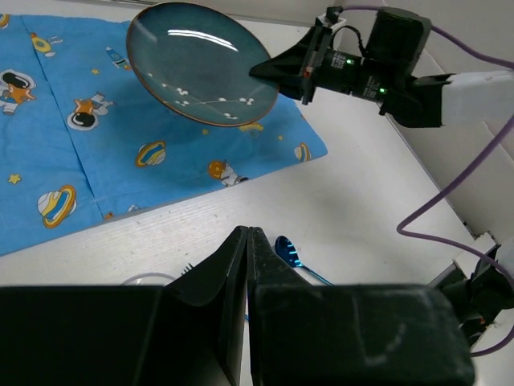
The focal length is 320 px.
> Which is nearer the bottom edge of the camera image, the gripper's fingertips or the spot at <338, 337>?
the spot at <338, 337>
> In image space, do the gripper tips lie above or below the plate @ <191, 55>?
below
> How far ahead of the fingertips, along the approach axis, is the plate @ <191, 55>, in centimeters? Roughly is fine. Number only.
35
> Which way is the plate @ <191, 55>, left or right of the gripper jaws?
left
